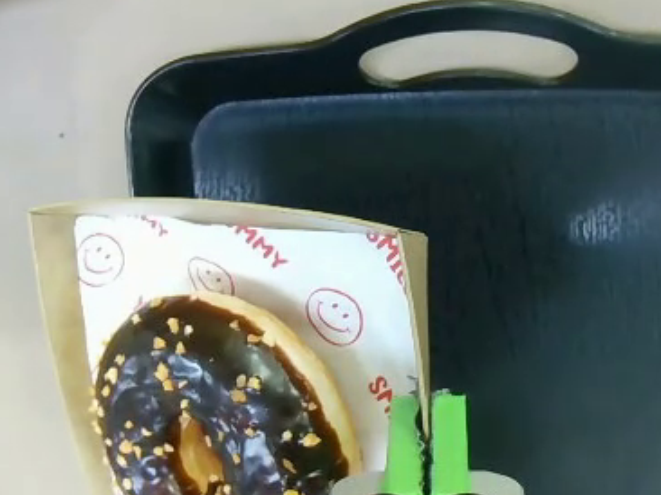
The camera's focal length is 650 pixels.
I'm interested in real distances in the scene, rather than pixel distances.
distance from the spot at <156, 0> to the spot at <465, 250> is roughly 182 mm
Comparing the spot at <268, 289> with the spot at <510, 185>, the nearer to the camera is the spot at <268, 289>.
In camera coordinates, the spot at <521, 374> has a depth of 274 mm.
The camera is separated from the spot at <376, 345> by 157 mm.
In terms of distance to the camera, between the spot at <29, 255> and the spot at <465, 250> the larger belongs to the spot at <29, 255>.
